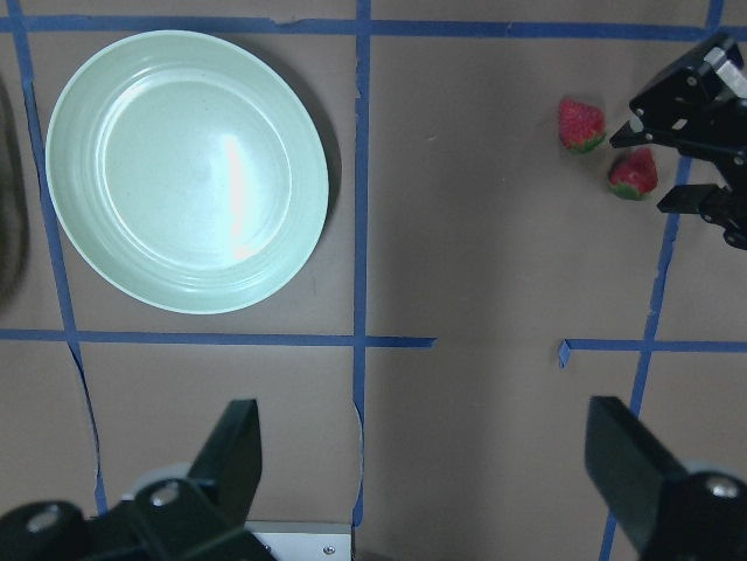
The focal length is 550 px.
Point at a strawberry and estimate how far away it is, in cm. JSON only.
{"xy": [579, 119], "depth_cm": 37.1}
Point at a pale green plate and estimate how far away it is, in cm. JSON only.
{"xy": [188, 168], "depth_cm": 40.1}
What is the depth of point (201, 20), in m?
0.372
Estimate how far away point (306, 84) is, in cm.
38.6
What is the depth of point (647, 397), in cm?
46.9
